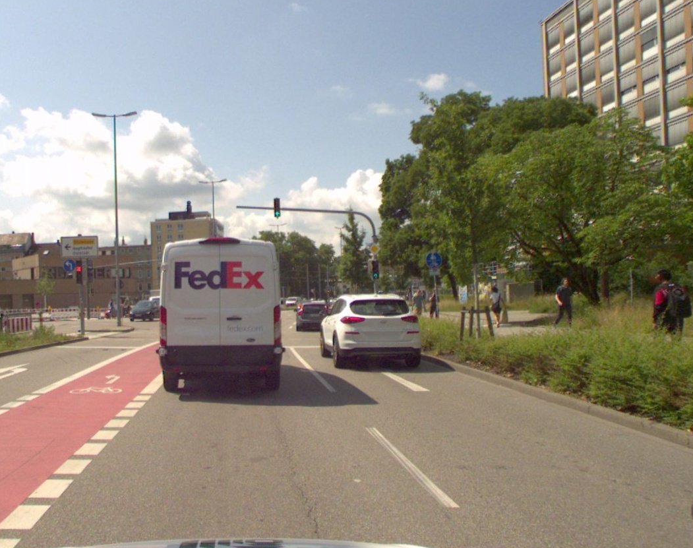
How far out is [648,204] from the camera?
84.3 ft

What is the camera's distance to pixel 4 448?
19.8 feet

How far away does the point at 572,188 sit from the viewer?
102 ft

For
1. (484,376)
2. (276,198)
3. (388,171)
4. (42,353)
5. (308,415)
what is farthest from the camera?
(388,171)

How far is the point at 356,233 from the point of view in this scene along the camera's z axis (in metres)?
37.8

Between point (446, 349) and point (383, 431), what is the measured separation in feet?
32.6

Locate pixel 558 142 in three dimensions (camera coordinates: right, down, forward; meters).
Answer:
(7.98, -5.03, 27.45)

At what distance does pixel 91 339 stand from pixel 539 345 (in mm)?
18928

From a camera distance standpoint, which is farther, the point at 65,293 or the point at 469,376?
the point at 65,293

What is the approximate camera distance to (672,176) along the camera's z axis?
14.5m

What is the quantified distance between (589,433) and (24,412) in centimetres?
705

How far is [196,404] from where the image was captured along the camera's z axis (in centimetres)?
909

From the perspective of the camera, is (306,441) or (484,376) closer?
(306,441)

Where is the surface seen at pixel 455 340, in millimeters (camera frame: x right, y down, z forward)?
(2510, 1632, 16388)

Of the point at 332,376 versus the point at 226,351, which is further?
the point at 332,376

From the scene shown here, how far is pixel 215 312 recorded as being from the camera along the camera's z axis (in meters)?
9.70

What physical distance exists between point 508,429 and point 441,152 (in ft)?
33.1

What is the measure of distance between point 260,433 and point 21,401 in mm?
4312

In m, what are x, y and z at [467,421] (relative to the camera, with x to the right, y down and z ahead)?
(1.41, 1.81, 8.29)

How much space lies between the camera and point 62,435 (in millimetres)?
6660

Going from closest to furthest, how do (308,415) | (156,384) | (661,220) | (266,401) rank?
(308,415)
(266,401)
(156,384)
(661,220)

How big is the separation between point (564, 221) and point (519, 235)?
206 centimetres

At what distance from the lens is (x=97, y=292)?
75.2 m
